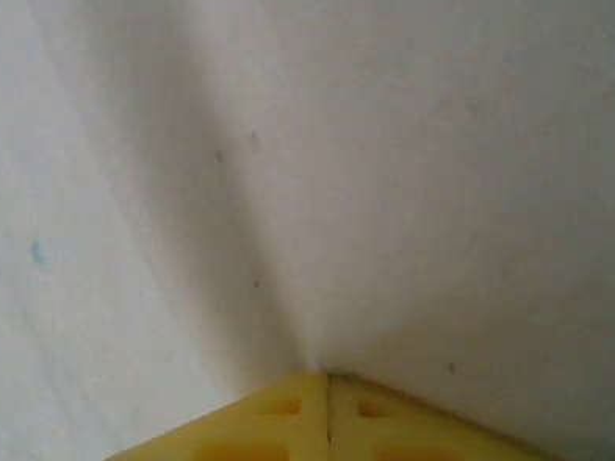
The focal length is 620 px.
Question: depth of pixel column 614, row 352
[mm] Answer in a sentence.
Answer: In camera coordinates, pixel column 614, row 352 has a depth of 62 millimetres.

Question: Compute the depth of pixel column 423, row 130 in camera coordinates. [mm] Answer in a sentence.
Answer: The estimated depth of pixel column 423, row 130 from the camera is 63 millimetres.

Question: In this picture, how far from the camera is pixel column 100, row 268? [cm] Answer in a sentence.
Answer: The range from the camera to pixel column 100, row 268 is 11.9 centimetres.

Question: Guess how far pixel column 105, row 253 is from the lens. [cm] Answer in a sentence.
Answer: Seen from the camera, pixel column 105, row 253 lies at a depth of 11.5 centimetres.

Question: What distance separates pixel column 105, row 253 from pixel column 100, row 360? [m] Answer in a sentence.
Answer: Pixel column 100, row 360 lies at a distance from pixel column 105, row 253 of about 0.035 metres.

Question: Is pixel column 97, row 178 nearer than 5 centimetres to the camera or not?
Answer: no

